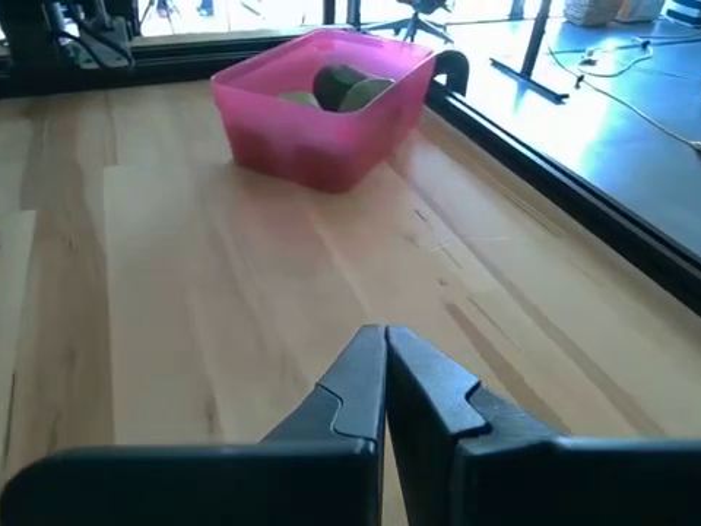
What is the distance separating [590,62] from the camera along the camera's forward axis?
3491mm

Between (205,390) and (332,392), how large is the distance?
0.170 metres

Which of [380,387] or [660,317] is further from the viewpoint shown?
[660,317]

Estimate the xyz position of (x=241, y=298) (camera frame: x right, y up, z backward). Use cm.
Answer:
(-6.2, -2.0, -27.1)

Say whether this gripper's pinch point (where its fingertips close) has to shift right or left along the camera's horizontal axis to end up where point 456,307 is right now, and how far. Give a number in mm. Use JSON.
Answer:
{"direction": "right", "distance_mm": 51}

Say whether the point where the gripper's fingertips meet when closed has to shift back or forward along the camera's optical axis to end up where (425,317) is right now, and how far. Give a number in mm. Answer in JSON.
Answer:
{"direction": "forward", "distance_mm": 158}

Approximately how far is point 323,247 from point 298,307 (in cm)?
5.6

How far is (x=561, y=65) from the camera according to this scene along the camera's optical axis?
3380 millimetres

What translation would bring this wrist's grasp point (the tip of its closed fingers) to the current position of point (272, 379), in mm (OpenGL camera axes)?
(-48, -38, -121)

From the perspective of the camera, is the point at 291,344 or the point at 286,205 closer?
the point at 291,344

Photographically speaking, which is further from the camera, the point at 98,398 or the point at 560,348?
the point at 560,348

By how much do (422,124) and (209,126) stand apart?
20.4 centimetres

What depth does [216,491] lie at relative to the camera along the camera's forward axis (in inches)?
1.39

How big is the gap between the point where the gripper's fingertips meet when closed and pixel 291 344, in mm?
147

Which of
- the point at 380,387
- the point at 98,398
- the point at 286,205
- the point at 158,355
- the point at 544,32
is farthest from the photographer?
the point at 544,32

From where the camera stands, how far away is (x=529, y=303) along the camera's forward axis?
0.922ft

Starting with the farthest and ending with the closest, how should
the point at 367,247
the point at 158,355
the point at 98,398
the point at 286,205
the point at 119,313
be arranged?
1. the point at 286,205
2. the point at 367,247
3. the point at 119,313
4. the point at 158,355
5. the point at 98,398

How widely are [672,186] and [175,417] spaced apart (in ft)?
8.295

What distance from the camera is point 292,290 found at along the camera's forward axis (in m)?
0.278

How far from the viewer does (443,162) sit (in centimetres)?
40.9

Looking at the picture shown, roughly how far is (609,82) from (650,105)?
398mm

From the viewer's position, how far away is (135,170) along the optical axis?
375 millimetres

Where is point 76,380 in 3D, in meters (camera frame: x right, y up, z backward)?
(-0.130, -0.056, -0.223)

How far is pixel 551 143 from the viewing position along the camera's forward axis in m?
2.460

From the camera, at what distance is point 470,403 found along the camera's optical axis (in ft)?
0.225

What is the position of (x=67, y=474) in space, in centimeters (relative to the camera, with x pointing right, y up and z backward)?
(-2.1, -1.6, -3.5)

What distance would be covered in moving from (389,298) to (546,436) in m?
0.217
